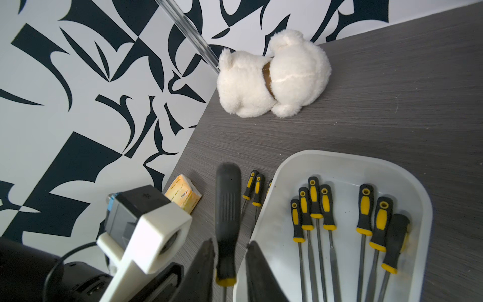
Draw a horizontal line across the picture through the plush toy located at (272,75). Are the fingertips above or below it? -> In the picture, the fingertips are below the plush toy located at (272,75).
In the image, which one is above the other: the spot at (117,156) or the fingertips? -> In the image, the spot at (117,156) is above the fingertips.
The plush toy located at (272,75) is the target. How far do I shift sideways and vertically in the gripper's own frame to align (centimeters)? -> Aligning the claw with the plush toy located at (272,75) in the gripper frame takes 7.4 centimeters to the right and 6.6 centimeters up.
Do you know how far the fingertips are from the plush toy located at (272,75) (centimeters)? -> The plush toy located at (272,75) is located 30.9 centimeters from the end effector's fingertips.
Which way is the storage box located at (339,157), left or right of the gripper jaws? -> To grasp the storage box located at (339,157), the jaws have to slide right.
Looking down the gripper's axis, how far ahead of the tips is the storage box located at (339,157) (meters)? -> Along the tool axis, the storage box located at (339,157) sits beyond the tool tip by 0.137 meters.
